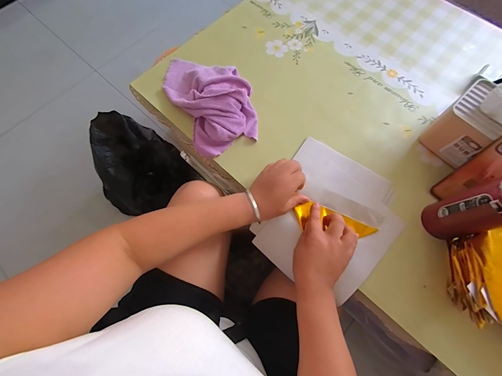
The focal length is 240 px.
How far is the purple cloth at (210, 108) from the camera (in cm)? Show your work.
Edges: (210, 66), (210, 157)
Physical span ~ 19.9 cm
Span in the image = 157 - 66 = 91 px
Depth = focal length * physical span / span in the image = 240 * 19.9 / 91 = 52.5 cm
